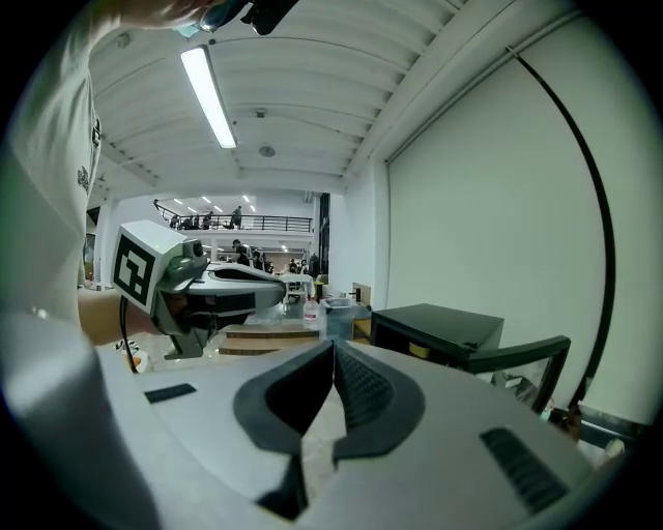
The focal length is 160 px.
Input: As seen in the photo, which lies farther from the camera: point (337, 290) or point (418, 216)? Use a full sentence.
Output: Looking at point (337, 290) and point (418, 216), the one further back is point (337, 290).
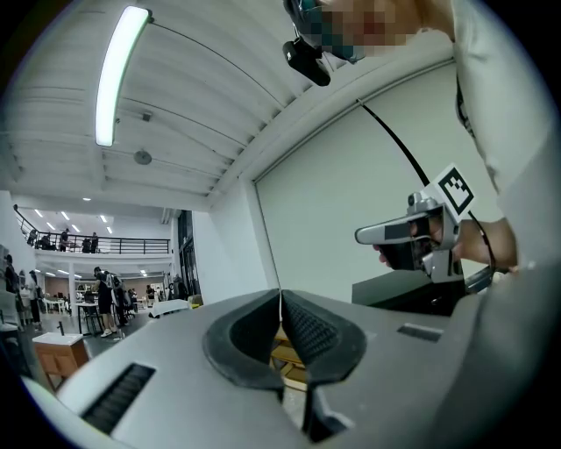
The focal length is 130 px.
Input: As seen in the photo, which lies farther from the camera: point (219, 217) or point (190, 299)? Use a full sentence.
Output: Looking at point (219, 217) and point (190, 299), the one further back is point (190, 299).
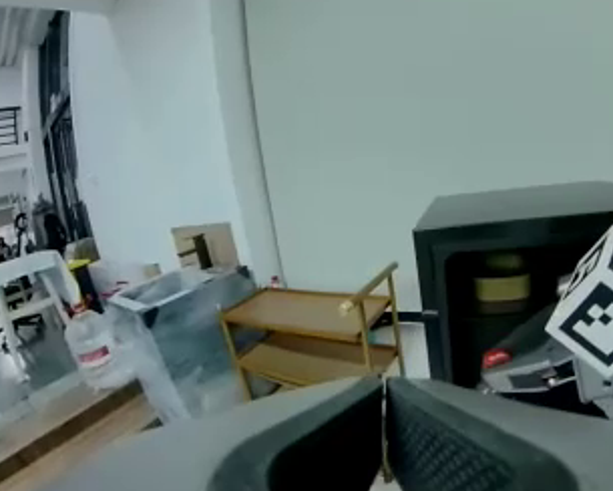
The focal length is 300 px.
Input: As seen in the photo, which lies farther from the camera: point (125, 238) or point (324, 35)? Use a full sentence.
Output: Looking at point (125, 238) and point (324, 35), the one further back is point (125, 238).
